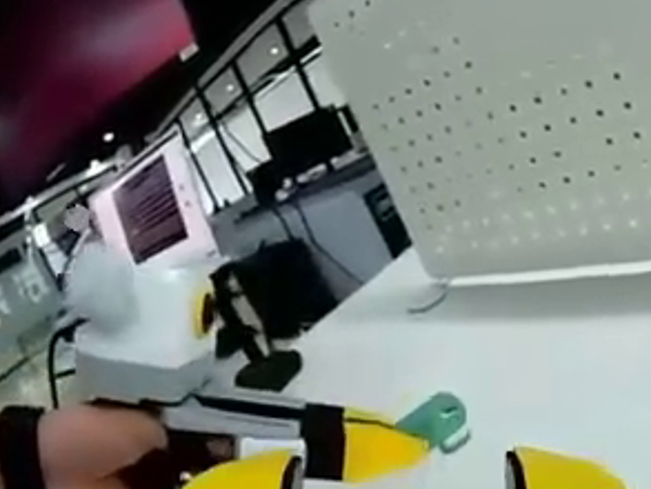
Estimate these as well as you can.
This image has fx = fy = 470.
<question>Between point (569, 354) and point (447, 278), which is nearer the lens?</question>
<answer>point (569, 354)</answer>
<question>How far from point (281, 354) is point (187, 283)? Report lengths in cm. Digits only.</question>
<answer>34.7</answer>
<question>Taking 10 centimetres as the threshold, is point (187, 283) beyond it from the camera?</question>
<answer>Yes</answer>
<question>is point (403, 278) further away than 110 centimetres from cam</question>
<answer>No</answer>
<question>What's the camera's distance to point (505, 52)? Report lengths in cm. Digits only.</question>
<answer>36.1</answer>
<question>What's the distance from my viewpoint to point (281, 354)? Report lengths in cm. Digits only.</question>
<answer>55.4</answer>
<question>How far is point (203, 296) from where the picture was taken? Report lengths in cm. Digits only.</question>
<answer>23.2</answer>
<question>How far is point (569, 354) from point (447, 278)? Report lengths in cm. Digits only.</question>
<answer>24.2</answer>
